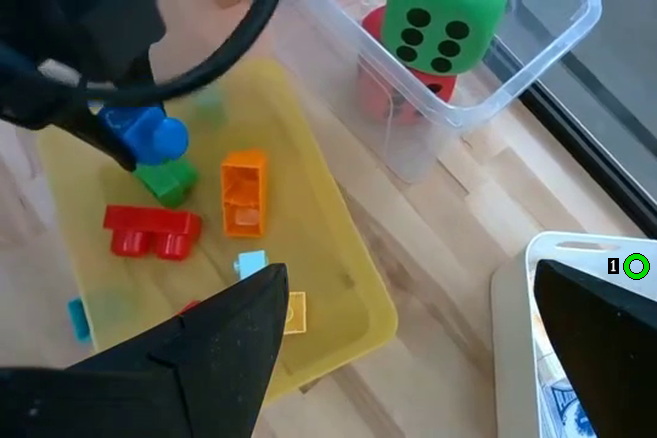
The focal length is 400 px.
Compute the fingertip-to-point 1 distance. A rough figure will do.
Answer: 12 inches.
